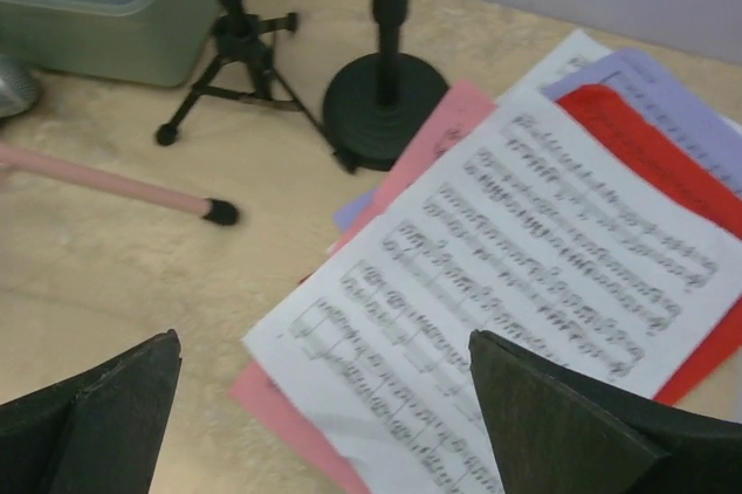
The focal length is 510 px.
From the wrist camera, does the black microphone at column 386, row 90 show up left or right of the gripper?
right

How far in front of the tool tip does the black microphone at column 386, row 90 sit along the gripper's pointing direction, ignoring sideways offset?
approx. 27.0 cm

